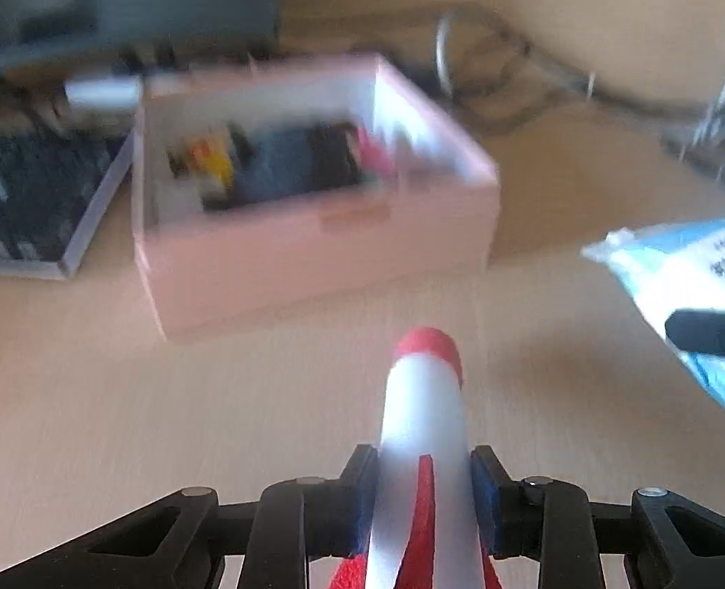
foreground pick, point (447, 431) vs point (594, 25) ... Point (447, 431).
estimated 3D distance, the pink box at pixel (315, 249) to point (604, 441) ... 177 millimetres.
measured depth of point (204, 349) ... 266 millimetres.
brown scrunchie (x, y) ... Brown scrunchie not visible.
